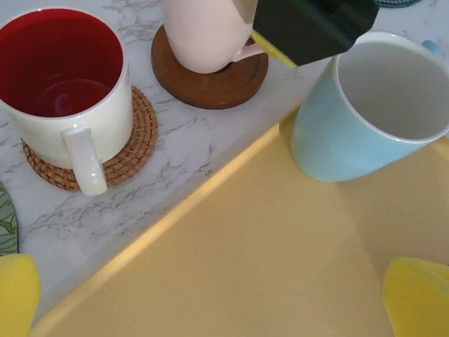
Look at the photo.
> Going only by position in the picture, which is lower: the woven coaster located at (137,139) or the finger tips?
the finger tips
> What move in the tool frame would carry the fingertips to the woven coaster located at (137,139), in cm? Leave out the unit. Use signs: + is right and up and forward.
-6.2, -4.5, 18.6
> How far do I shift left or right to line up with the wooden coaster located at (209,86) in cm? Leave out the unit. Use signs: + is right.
-0.4
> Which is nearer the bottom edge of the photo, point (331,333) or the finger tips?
point (331,333)
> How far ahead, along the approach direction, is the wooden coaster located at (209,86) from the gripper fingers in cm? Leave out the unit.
23.3
